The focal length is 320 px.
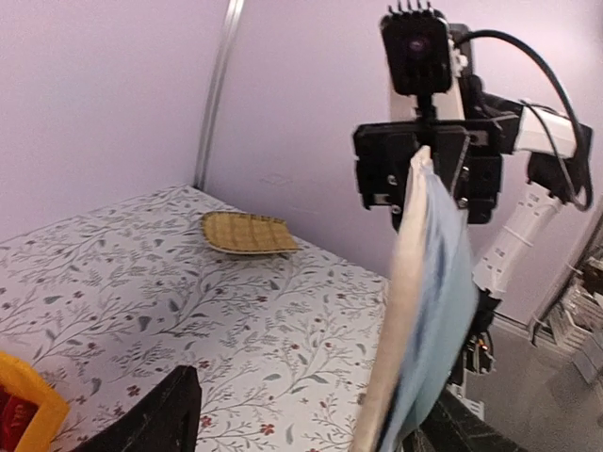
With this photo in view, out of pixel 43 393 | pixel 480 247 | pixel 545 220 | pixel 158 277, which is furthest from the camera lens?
pixel 480 247

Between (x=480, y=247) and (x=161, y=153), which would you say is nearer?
(x=480, y=247)

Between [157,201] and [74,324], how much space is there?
444 mm

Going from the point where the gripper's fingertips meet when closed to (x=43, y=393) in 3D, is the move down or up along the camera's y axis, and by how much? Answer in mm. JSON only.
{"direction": "down", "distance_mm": 124}

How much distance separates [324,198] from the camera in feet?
2.63

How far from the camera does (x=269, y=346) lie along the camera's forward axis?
1.493ft

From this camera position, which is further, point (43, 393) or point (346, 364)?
point (346, 364)

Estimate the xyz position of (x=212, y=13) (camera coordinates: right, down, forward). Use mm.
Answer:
(-226, -546, 703)

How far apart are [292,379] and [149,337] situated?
209mm

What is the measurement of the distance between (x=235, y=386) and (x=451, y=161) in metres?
0.37

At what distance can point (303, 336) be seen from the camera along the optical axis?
0.49 metres

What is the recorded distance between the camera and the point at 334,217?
0.81m

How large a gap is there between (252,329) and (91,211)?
47.3 centimetres

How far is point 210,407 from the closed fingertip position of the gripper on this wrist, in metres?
0.32

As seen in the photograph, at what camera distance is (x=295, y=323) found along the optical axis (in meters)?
0.52

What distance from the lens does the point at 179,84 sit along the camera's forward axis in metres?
0.73

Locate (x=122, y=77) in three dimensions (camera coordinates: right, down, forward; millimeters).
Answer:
(-379, -309, 571)

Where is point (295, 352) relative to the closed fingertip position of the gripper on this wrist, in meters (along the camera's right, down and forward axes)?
(-0.005, 0.145, 0.363)

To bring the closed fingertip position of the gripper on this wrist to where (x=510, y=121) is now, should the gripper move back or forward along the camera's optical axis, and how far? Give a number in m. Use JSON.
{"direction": "forward", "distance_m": 0.152}

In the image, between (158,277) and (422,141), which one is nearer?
(422,141)

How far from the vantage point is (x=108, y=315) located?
40.8 centimetres

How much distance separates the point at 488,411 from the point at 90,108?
927mm

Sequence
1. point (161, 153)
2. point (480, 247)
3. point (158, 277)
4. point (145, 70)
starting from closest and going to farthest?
1. point (158, 277)
2. point (145, 70)
3. point (480, 247)
4. point (161, 153)

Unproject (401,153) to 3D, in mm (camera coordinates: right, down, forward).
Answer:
(59, -39, 174)

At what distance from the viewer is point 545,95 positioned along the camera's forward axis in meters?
0.50

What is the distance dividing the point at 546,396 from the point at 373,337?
0.40 m

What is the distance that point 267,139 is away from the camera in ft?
2.71
